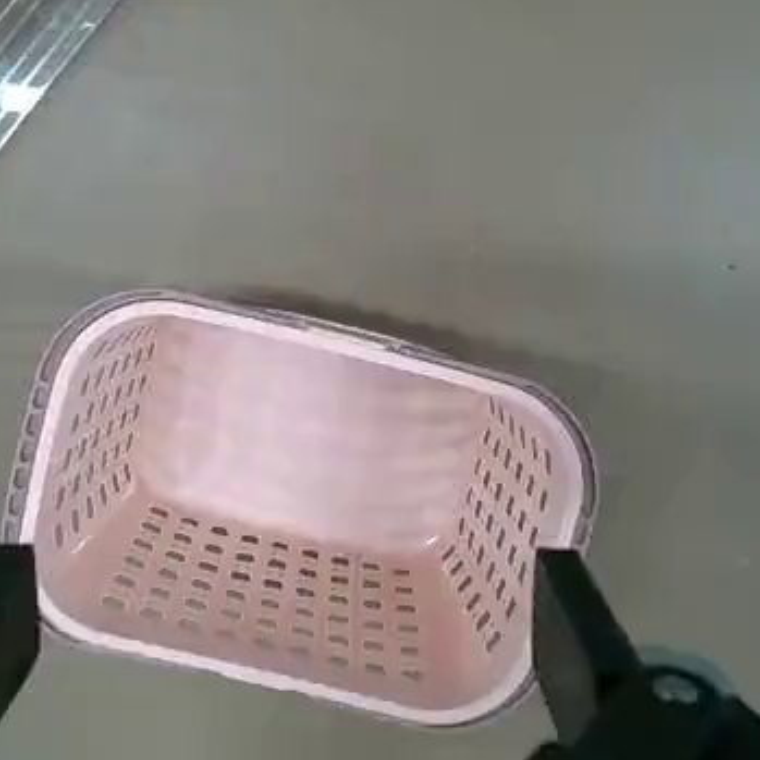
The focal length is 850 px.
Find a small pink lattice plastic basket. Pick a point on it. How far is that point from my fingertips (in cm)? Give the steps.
Where the fingertips would meet: at (290, 560), depth ≈ 15.6 cm
Small pink lattice plastic basket: at (266, 497), depth ≈ 61.1 cm
Forward = object depth - fingertip depth = 61.1 - 15.6 = 45.5 cm
Right of the fingertips ≈ -4.1 cm
Down from the fingertips ≈ 10.2 cm
Total distance = √(forward² + right² + down²) = √(45.5² + (-4.1)² + 10.2²) = 46.8 cm
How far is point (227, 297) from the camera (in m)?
0.606
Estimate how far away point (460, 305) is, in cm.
60.7
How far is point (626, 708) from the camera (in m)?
0.093
